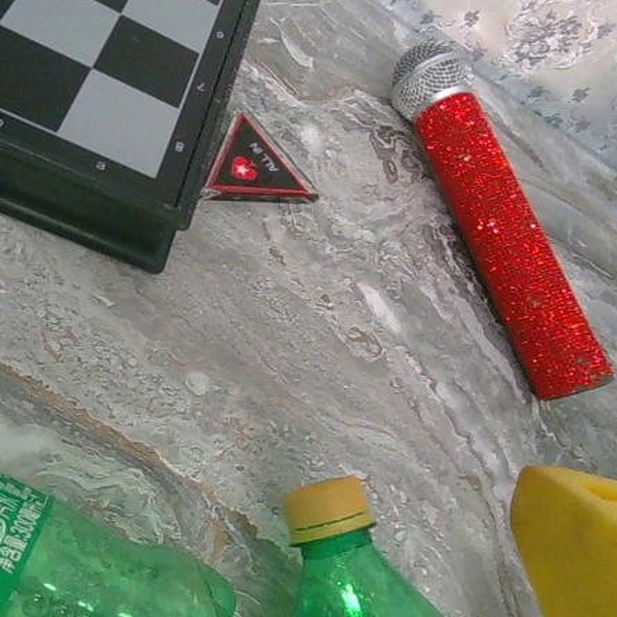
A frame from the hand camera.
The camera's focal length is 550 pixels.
### Slicing the image top to bottom at a point between the green bottle at x=350, y=589 and the small triangular card at x=254, y=171, would the small triangular card at x=254, y=171 be in the right or left half?
left

### After a horizontal flip (left swapped with right), which half of the image would the part of the chequered board at x=88, y=53 be in, left or right?
right

### Viewing this image upside down (turned, not mirrored), which side of the green bottle at x=350, y=589 is the small triangular card at x=254, y=171 on, left or right?
right

### Is `depth(the small triangular card at x=254, y=171) - depth(the green bottle at x=350, y=589)` positive or negative?
positive

